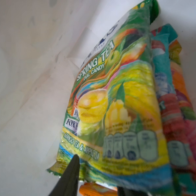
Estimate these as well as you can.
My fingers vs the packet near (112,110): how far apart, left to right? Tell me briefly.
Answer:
Probably 1.1 cm to the right.
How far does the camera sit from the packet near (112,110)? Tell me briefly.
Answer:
Roughly 7.5 cm.
